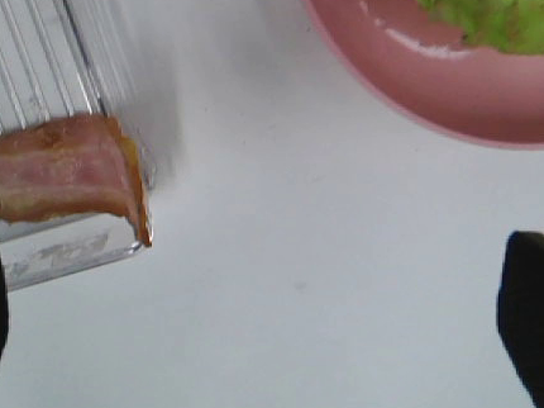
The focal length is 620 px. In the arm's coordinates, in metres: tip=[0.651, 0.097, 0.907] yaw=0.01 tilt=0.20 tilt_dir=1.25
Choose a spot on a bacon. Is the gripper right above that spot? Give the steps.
Bacon: at (60, 171)
Where the gripper would land: (222, 118)
Error right in the image ≈ -0.072 m
Error up in the image ≈ -0.024 m
Image right, in the arm's axes = (cos(yaw), sin(yaw)) = (cos(0.01), sin(0.01)) = (1.000, 0.010)
Image up, in the arm's axes = (-sin(yaw), cos(yaw)) = (-0.010, 1.000)
Move = error right × image right + error up × image up = -0.072 × (1.000, 0.010) + (-0.024) × (-0.010, 1.000) = (-0.072, -0.025) m
Goal = tip + move = (0.651, 0.097) + (-0.072, -0.025) = (0.579, 0.072) m
Distance to move = √((-0.072)² + (-0.025)²) = 0.076 m
Lined up (within 0.02 m)? 0.076 ≥ 0.02, so no
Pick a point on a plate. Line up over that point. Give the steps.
Plate: at (483, 110)
Where the gripper would land: (222, 118)
Error right in the image ≈ 0.117 m
Error up in the image ≈ 0.007 m
Image right, in the arm's axes = (cos(yaw), sin(yaw)) = (cos(0.01), sin(0.01)) = (1.000, 0.010)
Image up, in the arm's axes = (-sin(yaw), cos(yaw)) = (-0.010, 1.000)
Move = error right × image right + error up × image up = 0.117 × (1.000, 0.010) + 0.007 × (-0.010, 1.000) = (0.117, 0.008) m
Goal = tip + move = (0.651, 0.097) + (0.117, 0.008) = (0.768, 0.105) m
Distance to move = √(0.117² + 0.008²) = 0.117 m
Already lined up (within 0.02 m)? 0.117 ≥ 0.02, so no
